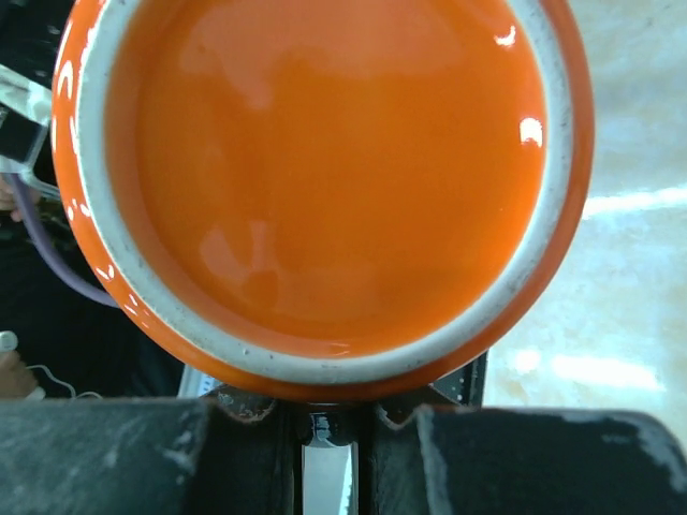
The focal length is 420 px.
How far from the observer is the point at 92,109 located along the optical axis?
0.071 metres

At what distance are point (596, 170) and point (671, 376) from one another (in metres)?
0.172

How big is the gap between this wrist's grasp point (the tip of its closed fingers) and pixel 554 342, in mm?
268

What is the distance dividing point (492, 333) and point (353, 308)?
0.086 feet

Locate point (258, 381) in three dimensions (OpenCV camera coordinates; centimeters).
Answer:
(-1.5, 2.1, 7.4)

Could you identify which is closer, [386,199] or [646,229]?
[386,199]

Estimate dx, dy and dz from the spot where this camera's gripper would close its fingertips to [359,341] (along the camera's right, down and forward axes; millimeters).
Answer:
(7, -5, -71)

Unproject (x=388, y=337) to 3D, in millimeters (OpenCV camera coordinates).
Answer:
(8, 14, 78)

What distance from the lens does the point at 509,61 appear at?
0.254 feet

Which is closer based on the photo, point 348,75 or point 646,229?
point 348,75

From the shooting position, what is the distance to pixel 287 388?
74 millimetres

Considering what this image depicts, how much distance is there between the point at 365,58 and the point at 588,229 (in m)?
0.334

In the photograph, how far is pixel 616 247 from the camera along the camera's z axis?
1.077ft

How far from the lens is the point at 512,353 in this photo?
0.368 m

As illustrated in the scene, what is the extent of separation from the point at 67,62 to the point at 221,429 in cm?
7.0

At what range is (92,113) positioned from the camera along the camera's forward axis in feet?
0.232

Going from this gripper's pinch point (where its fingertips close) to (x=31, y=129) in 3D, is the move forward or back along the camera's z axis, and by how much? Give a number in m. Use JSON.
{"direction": "forward", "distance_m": 0.074}

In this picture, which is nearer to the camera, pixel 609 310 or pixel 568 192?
pixel 568 192

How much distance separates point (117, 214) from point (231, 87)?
3.1cm

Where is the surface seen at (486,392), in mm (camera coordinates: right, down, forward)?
(128, 117, 375)

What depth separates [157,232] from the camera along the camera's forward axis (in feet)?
0.253

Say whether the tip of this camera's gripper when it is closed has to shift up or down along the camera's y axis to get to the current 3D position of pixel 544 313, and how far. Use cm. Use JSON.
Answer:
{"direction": "down", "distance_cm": 2.5}

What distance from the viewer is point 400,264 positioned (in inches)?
3.16

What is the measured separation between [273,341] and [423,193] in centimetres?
4.0

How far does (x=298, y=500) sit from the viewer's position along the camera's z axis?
0.059 m
